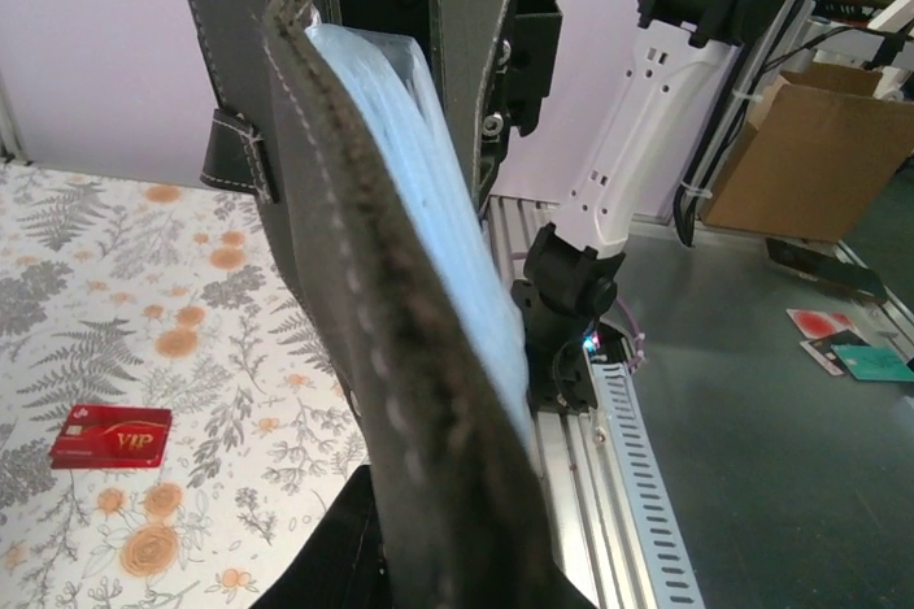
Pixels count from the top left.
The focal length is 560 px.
Can u tell how long the red card located at (112, 436) is
Use centimetres. Don't use digits. Answer: nine centimetres
Quick one: the blue card located at (873, 362) or the red card located at (112, 436), which is farther out from the camera? Answer: the blue card
What's the as-the-crow-flies distance from the red card located at (112, 436) to the blue card located at (873, 362), in centimetres? Don't use digits. Answer: eighty-five centimetres
